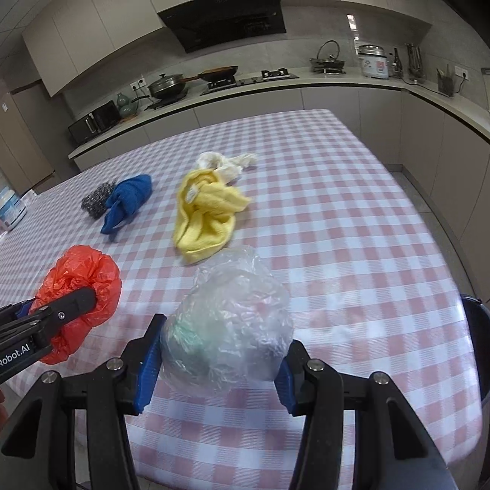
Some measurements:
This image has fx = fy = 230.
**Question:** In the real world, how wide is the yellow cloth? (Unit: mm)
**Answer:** Around 64 mm

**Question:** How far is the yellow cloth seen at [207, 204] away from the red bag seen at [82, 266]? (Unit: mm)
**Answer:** Around 132 mm

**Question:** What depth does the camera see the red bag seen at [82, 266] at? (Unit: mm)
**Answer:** Around 156 mm

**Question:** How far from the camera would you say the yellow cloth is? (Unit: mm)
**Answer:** Around 227 mm

